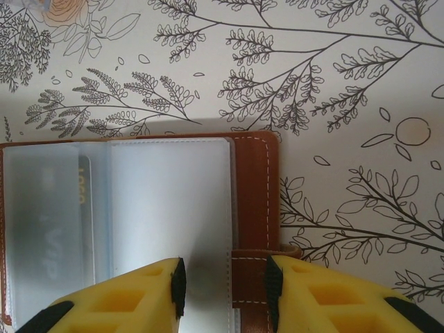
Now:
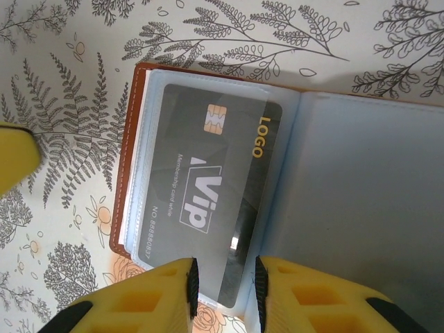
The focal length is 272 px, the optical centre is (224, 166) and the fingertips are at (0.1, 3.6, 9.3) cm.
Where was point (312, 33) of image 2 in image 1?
[172, 100]
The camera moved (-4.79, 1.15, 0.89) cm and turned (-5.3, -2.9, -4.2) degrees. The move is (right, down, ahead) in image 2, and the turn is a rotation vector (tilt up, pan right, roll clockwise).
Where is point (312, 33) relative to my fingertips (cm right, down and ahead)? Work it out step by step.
In image 1: (172, 100)
Lens distortion: small
Without the rotation = (172, 100) rotated by (5.3, 2.9, 4.2) degrees = (191, 70)
Disparity in x = 191 - 312 = -121 px
Pixels from centre = 191 - 224 = -33 px
Depth = (focal length * move right - pixels from centre * move ahead) / disparity = (272 * (-4.79) - (-33) * 0.89) / (-121) = (-1302.88 - (-29.37)) / (-121) = -1273.51 / (-121) = 10.5 cm
Right of the camera = (x - centre x) * depth / focal length = (312 - 224) * 10.5 / 272 = 3.4 cm
Down from the camera = (y - centre y) * depth / focal length = (33 - 166) * 10.5 / 272 = -5.1 cm
From the fingertips = (right, down, depth) - fingertips = (3.4, -5.1, 10.5) - (0.1, 3.6, 9.3) = (3.3, -8.7, 1.2) cm
If I closed now, would that point be between the fingertips? no
